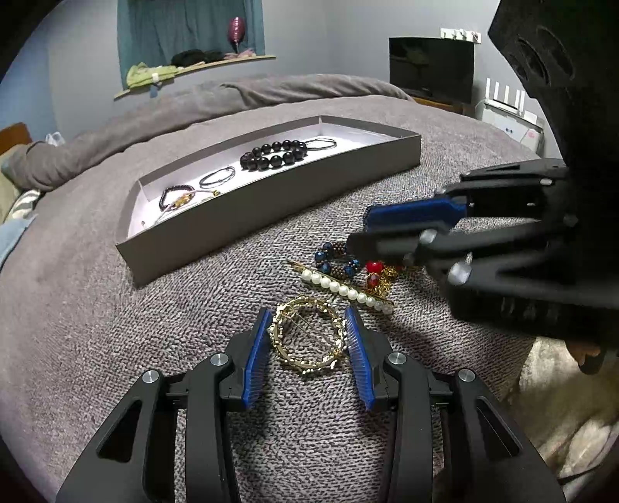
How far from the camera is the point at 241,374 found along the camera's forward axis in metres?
0.072

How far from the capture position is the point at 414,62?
115.7 centimetres

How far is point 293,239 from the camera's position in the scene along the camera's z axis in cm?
15.2

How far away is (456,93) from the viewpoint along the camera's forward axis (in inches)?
41.01

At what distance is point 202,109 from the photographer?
0.649 metres

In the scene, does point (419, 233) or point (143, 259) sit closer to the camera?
point (419, 233)

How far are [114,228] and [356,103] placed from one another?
29.36 inches

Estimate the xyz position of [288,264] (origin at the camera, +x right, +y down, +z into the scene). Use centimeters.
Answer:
(-1.2, 0.5, 13.8)

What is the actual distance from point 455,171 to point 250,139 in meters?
0.273

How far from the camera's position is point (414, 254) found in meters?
0.088

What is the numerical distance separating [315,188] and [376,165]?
68 millimetres

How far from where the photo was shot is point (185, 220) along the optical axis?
5.06 inches

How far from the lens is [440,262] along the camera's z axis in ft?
0.250

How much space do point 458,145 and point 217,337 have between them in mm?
423

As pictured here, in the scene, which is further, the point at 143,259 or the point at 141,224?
the point at 141,224

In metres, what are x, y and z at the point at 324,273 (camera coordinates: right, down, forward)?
(0.009, 0.010, 0.136)

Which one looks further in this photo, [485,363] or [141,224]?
[141,224]

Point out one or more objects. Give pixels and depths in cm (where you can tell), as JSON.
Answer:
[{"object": "dark screen", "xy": [431, 66]}, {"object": "blue bead bracelet", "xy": [337, 261]}, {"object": "black bead bracelet", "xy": [275, 155]}, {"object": "grey knitted blanket", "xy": [116, 329], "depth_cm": 10.1}, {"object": "pearl hair pin", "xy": [344, 288], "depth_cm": 12.8}, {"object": "gold ring-shaped hair clip", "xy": [308, 337]}]
